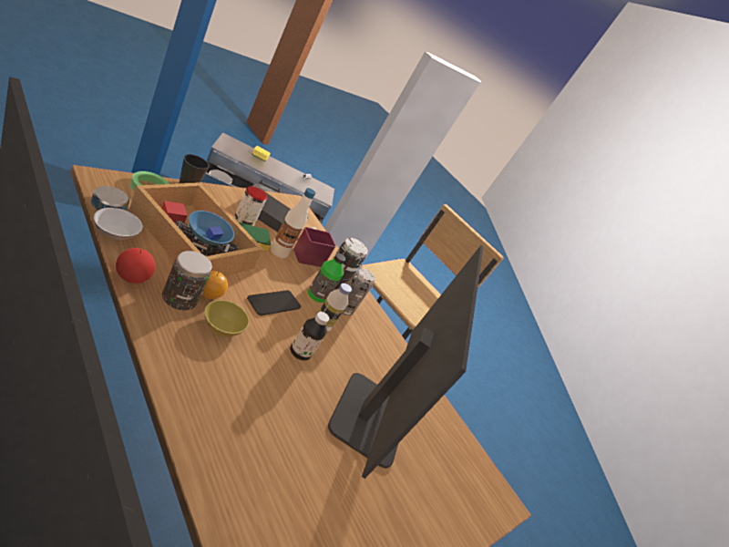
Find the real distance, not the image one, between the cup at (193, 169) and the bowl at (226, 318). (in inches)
20.9 inches
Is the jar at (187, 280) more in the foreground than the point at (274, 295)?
yes
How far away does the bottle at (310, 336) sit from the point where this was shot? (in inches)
44.9 inches
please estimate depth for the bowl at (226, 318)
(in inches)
45.5 inches
